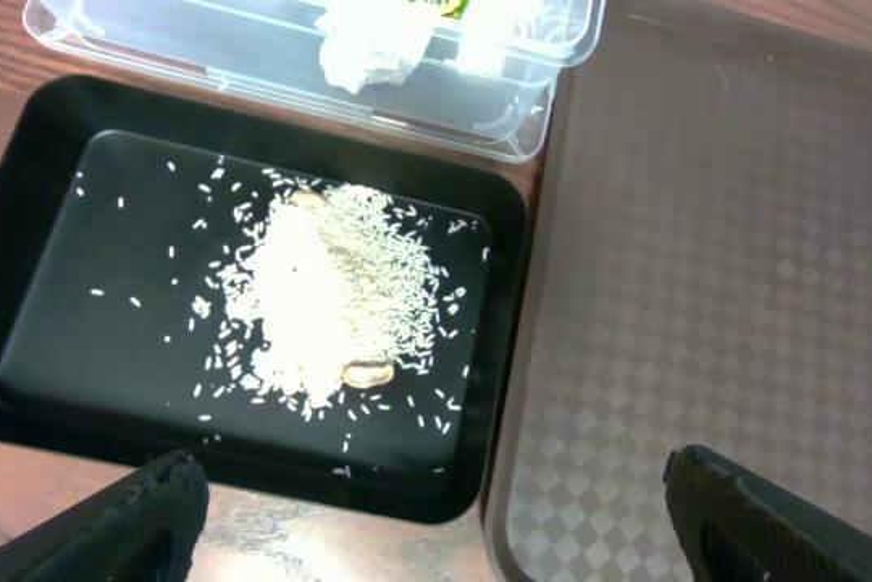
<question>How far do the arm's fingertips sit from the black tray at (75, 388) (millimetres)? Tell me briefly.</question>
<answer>Close to 264 mm.</answer>
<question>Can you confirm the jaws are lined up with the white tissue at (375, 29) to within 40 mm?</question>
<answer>No</answer>
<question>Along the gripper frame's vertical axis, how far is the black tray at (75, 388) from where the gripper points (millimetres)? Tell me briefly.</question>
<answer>Go 97 mm down.</answer>
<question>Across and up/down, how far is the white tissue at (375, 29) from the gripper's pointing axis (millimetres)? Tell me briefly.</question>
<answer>The gripper should go 27 mm left and 75 mm up.</answer>
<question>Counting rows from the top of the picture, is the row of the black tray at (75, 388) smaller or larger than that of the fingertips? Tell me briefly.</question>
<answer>The row number is smaller for the black tray at (75, 388).</answer>
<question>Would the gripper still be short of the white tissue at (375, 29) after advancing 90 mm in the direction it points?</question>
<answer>Yes</answer>
